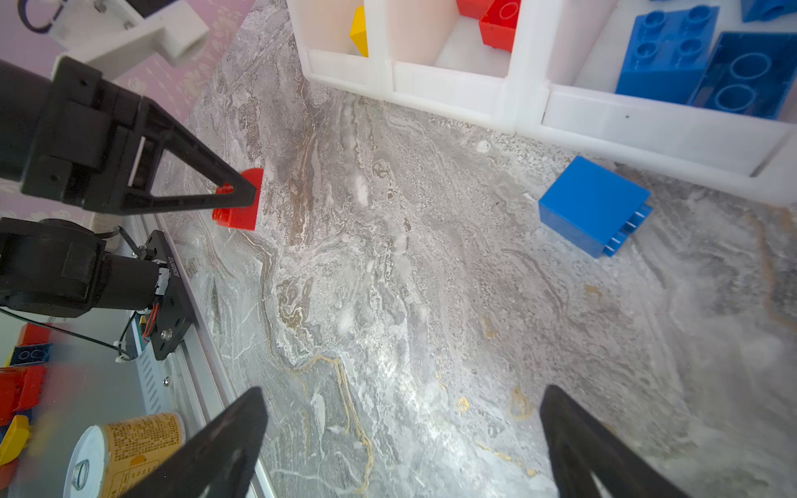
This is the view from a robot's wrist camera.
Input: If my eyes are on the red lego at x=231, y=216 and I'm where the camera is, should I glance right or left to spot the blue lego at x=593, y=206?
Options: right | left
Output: right
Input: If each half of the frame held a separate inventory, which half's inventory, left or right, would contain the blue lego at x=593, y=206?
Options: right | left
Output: right
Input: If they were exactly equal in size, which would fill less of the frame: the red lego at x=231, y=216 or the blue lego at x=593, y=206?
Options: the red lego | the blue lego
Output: the red lego
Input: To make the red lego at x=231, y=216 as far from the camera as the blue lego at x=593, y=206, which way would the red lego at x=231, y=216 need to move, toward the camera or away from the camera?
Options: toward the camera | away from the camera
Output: toward the camera
